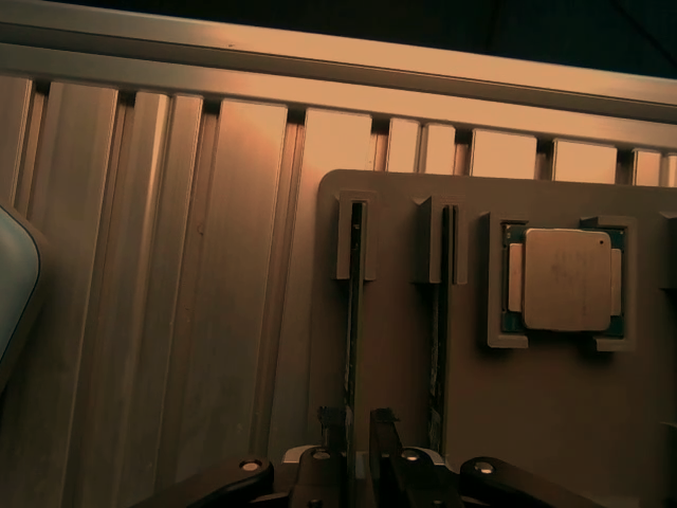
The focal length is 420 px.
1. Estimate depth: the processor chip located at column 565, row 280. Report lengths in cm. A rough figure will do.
17 cm.
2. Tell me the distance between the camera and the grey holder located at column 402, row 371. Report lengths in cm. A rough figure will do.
18 cm.
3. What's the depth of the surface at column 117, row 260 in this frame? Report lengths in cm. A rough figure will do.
19 cm.
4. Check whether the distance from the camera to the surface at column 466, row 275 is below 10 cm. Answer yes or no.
No.
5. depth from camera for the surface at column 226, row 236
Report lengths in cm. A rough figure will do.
19 cm.
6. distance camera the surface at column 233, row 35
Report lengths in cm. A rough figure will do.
20 cm.
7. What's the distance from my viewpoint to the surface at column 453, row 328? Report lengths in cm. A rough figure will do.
18 cm.
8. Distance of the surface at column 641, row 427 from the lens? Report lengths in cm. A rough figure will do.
19 cm.
